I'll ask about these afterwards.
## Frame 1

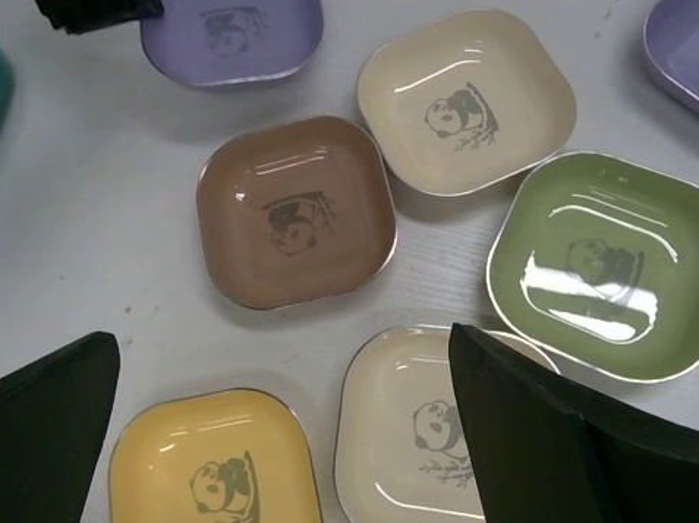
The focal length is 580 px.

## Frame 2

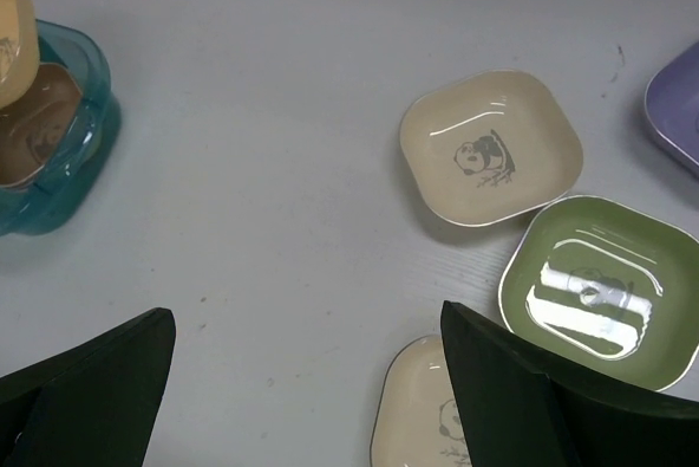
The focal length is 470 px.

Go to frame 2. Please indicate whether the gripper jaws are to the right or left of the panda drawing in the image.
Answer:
left
